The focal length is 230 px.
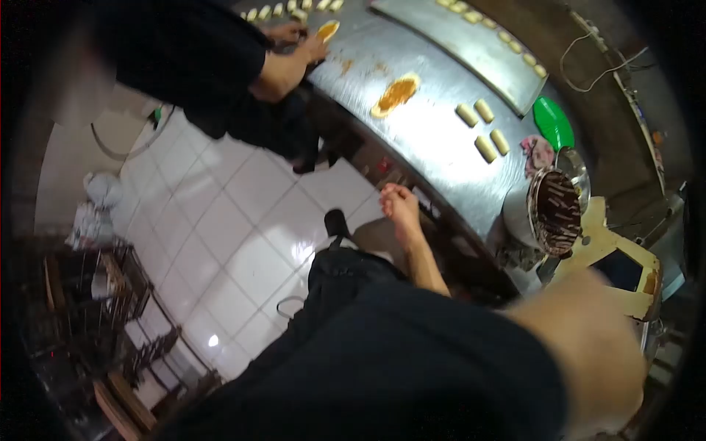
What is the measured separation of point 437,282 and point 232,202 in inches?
57.57

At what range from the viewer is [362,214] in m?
1.35

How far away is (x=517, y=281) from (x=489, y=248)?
0.18 meters

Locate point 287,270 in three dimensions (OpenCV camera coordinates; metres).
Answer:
(-0.420, 0.232, 1.384)

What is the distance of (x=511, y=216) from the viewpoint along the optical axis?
544 mm

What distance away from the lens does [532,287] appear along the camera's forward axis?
58.1 centimetres

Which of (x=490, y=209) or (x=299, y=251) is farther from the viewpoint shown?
(x=299, y=251)

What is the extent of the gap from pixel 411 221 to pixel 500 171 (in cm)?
39.4

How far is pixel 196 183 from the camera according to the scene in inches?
53.57

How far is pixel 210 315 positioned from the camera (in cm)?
140.0

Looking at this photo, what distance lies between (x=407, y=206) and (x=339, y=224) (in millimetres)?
962

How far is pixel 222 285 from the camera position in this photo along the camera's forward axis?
139.8 cm

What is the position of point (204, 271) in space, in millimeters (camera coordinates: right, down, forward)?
(-1130, 286, 1430)

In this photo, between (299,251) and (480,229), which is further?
(299,251)

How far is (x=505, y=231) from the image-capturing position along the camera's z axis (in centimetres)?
55.0

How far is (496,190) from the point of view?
0.57m

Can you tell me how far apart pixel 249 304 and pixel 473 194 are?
1.43m

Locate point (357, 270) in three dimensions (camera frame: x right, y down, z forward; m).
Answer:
(0.008, 0.073, 0.458)

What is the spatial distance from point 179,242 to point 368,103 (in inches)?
66.82

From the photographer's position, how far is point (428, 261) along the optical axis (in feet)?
1.35
